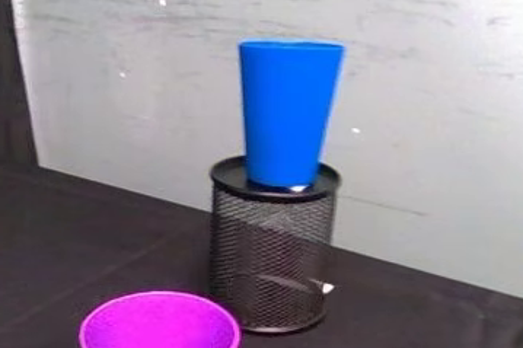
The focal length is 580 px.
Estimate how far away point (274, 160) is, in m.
0.348
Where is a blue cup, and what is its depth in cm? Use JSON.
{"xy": [289, 77], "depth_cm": 32.1}
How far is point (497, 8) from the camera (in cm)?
59.6
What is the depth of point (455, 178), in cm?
68.3
